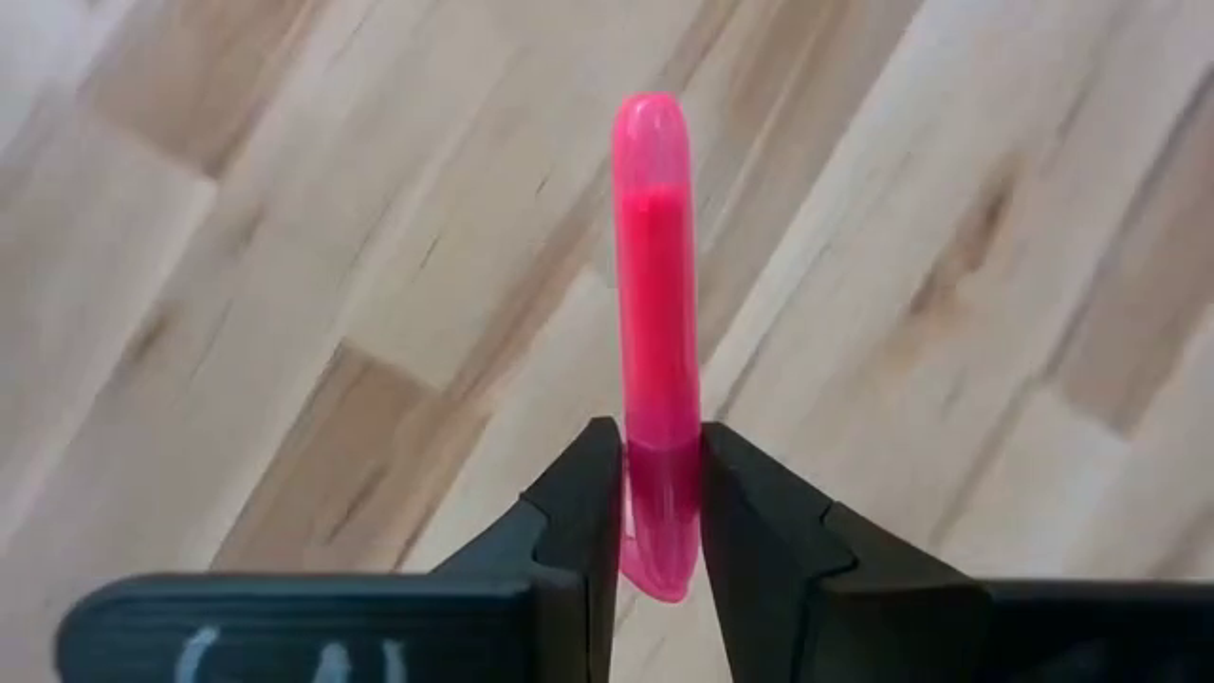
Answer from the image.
Q1. The pink marker — how wide is it in reality?
A1. 0.010 metres

Q2. Estimate depth: the pink marker.
A2. 0.078 metres

Q3. Measure longest side of the pink marker.
A3. 0.078 metres

